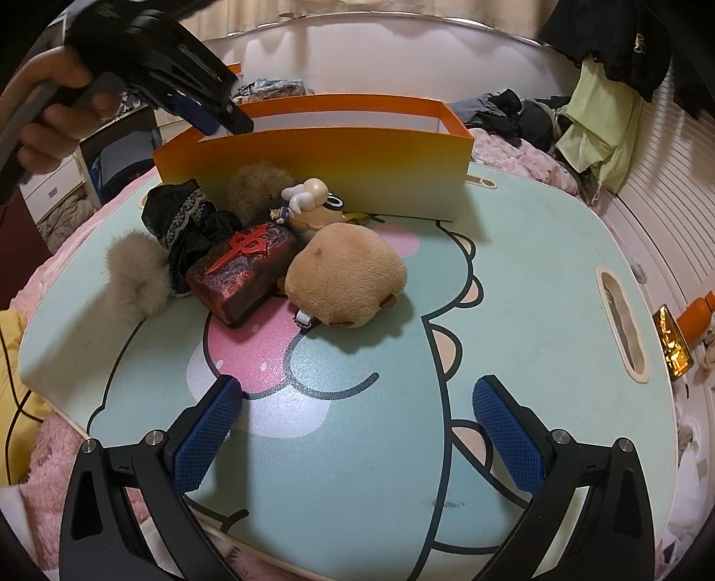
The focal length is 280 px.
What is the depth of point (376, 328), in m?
0.13
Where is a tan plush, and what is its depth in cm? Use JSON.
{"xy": [348, 273], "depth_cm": 11.1}
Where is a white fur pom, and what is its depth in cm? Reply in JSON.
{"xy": [137, 289], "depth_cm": 11.5}
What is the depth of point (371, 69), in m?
0.98
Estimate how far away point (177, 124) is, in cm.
101.3
